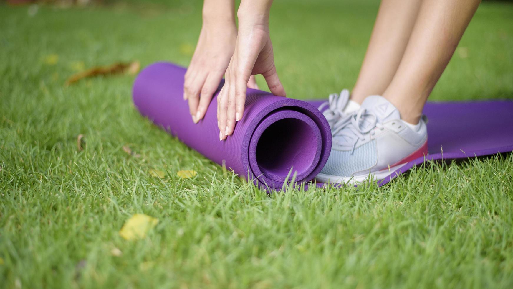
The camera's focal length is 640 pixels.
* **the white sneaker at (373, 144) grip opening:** 11 centimetres
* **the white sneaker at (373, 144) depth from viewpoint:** 102 centimetres
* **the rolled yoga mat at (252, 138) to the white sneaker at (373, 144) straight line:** 22 centimetres
